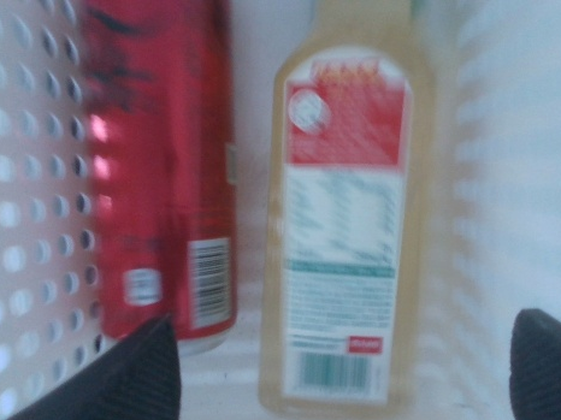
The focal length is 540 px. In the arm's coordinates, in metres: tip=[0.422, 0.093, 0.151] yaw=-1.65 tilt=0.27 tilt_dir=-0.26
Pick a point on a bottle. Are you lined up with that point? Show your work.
Bottle: pixel (353, 84)
Going straight down, the gripper lands at: (326, 278)
Offset right in the image ~ 0.012 m
Offset up in the image ~ 0.069 m
Image right, in the arm's axes = (cos(yaw), sin(yaw)) = (cos(-1.65), sin(-1.65)) = (-0.079, -0.997)
Image up, in the arm's axes = (-sin(yaw), cos(yaw)) = (0.997, -0.079)
Move = offset right * image right + offset up * image up = 0.012 * (-0.079, -0.997) + 0.069 * (0.997, -0.079) = (0.068, -0.017) m
Goal = tip + move = (0.422, 0.093) + (0.068, -0.017) = (0.490, 0.076) m
Length of the move = sqrt(0.068**2 + (-0.017)**2) = 0.070 m
Lined up (within 0.02 m)? 0.070 >= 0.02, so no
